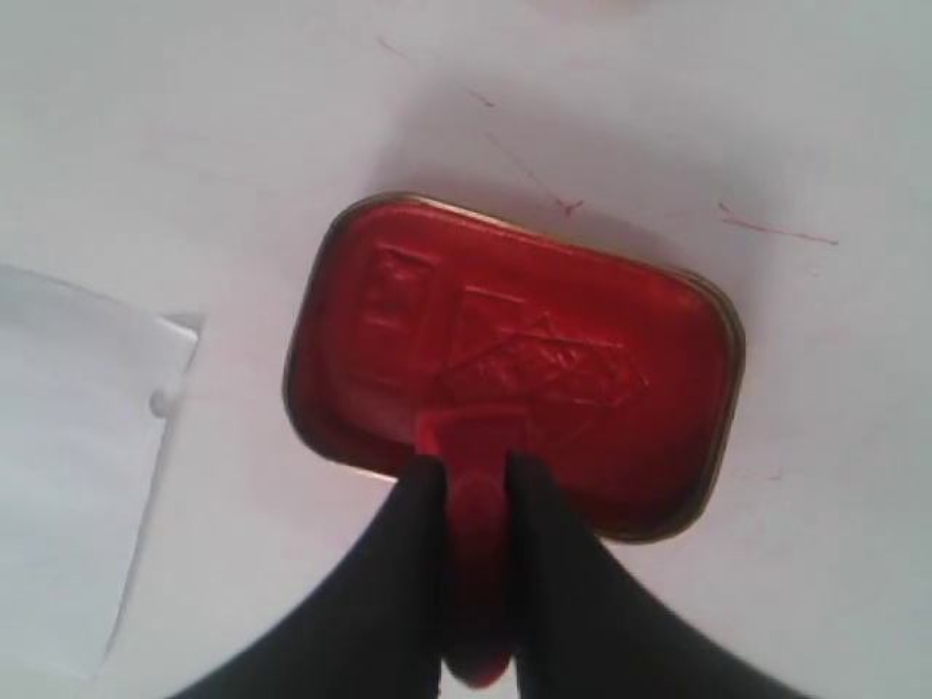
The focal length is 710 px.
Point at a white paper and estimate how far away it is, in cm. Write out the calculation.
Position in the image: (85, 360)
Endpoints: (98, 296), (98, 664)
Size in pixels = 664 - 296 = 368 px
Real size ≈ 11.8 cm
Depth = focal length × real size / size in pixels = 710 × 11.8 / 368 = 22.8 cm
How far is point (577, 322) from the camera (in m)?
0.227
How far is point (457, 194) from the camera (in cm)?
24.1
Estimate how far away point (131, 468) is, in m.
0.235
